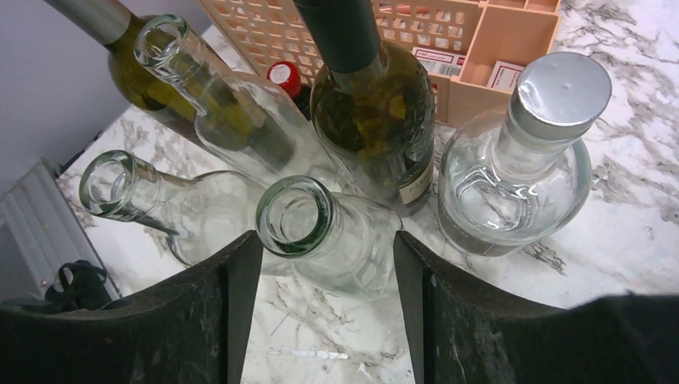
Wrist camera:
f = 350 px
If the robot picked up the wine bottle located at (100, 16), would it need to carry it left or right to reach the metal cap located at (562, 92)?
[A] left
[B] right
B
Will the fingertips stop short of the wine bottle if the gripper is pushed forward 20 centimeters?
[A] Yes
[B] No
B
Pick farther or closer: relative to the camera, which way must the metal cap located at (562, 92) move to reach the wine bottle?
[A] closer
[B] farther
B
